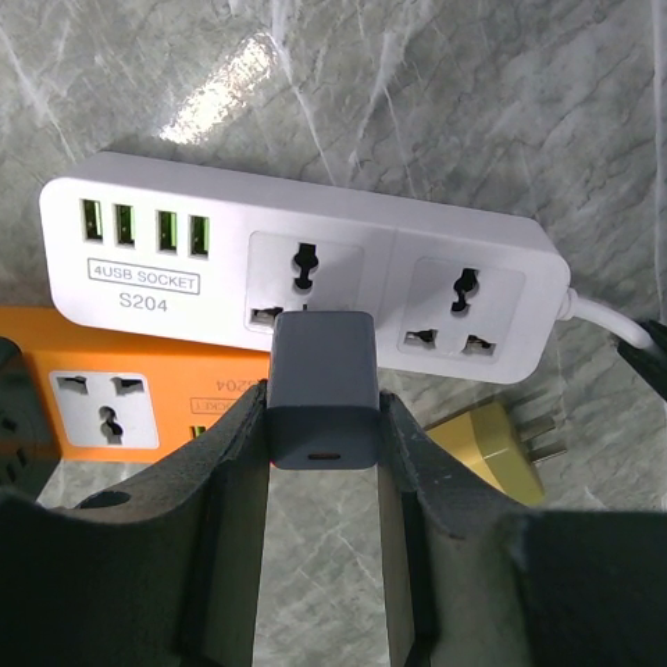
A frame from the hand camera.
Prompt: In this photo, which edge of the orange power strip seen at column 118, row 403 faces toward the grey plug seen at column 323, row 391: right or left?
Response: right

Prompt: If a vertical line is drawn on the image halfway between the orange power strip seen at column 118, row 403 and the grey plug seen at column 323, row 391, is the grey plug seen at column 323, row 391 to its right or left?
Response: right

